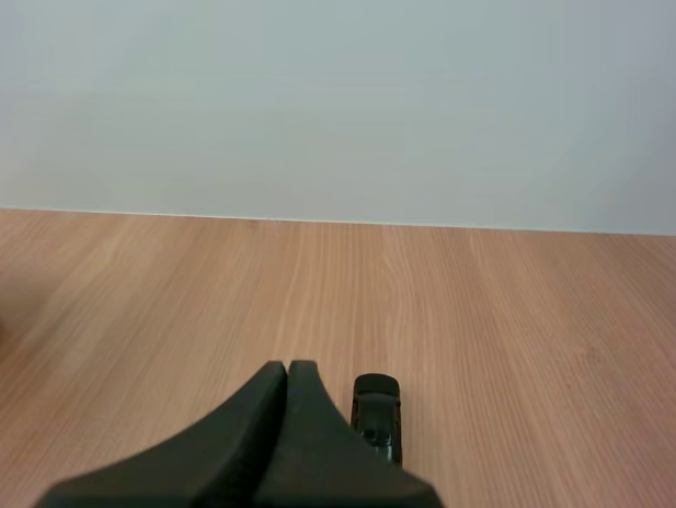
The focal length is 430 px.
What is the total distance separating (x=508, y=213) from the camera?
42.1cm

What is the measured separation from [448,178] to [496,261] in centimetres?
9.0

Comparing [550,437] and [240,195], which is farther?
[240,195]

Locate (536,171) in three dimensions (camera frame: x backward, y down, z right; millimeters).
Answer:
(-396, -77, 185)

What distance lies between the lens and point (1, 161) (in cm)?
42.2

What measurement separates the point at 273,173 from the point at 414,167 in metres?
0.14

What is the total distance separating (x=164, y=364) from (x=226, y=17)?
0.27m

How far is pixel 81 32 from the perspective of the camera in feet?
1.15

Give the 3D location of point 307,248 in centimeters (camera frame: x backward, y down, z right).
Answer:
(-39.8, -0.5, -2.9)

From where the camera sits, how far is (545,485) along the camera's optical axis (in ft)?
0.72

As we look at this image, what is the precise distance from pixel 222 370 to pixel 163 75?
257 mm

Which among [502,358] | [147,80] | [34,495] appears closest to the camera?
[34,495]

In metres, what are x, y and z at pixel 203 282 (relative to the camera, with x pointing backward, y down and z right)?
(-0.355, 0.024, -0.113)

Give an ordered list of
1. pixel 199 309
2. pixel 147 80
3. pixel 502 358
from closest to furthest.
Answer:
pixel 502 358
pixel 199 309
pixel 147 80

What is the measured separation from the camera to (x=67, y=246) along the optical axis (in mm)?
396

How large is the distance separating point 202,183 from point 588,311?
36.4cm

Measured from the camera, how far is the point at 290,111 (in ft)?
1.24

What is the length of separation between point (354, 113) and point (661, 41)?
246mm

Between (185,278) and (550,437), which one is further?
(185,278)

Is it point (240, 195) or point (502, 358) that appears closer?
point (502, 358)

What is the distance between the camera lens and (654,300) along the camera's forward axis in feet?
1.12

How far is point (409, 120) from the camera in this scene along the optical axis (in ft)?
1.24

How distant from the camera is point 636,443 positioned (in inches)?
9.39
